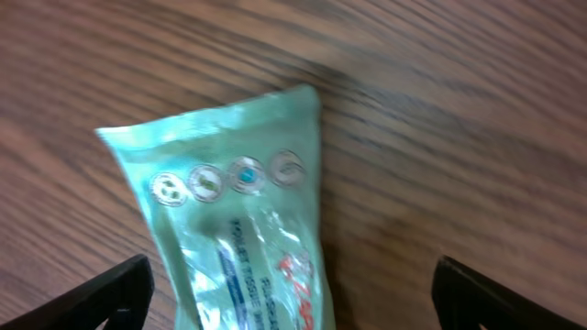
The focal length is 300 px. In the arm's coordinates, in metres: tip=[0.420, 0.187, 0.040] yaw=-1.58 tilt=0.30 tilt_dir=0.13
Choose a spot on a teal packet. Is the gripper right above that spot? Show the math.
Teal packet: at (218, 163)
Where the gripper would land: (293, 244)
Gap right in the picture ≈ -0.029 m
Gap up in the picture ≈ 0.032 m
Picture right, in the arm's axes = (cos(yaw), sin(yaw)) = (cos(-1.58), sin(-1.58)) = (-0.009, -1.000)
Picture up, in the arm's axes = (-sin(yaw), cos(yaw)) = (1.000, -0.009)
Move = gap right × picture right + gap up × picture up = -0.029 × (-0.009, -1.000) + 0.032 × (1.000, -0.009) = (0.032, 0.029) m
New position = tip + move = (0.420, 0.187) + (0.032, 0.029) = (0.452, 0.216) m
Distance to move = √(0.032² + 0.029²) = 0.043 m
Lined up (within 0.02 m)? 0.043 ≥ 0.02, so no
